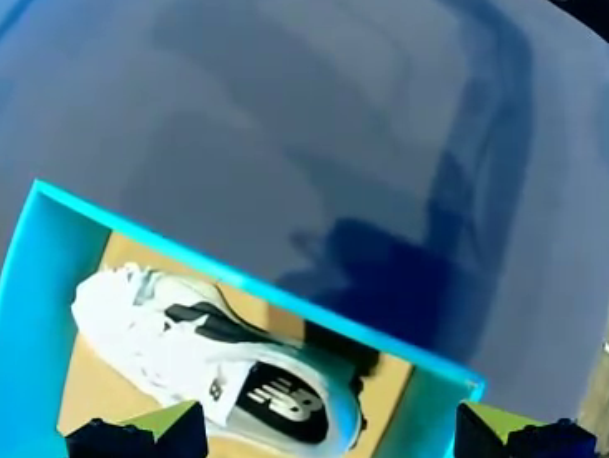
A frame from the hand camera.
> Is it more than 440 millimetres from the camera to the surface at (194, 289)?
No
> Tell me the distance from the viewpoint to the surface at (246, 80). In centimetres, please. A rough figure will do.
Approximately 40 centimetres.
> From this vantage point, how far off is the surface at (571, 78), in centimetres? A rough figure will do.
Looks like 39 centimetres.
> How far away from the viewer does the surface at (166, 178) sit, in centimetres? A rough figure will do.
About 37 centimetres.
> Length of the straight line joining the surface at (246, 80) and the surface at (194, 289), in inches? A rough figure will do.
Roughly 10 inches in a straight line.
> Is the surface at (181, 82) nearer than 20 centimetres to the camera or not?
No
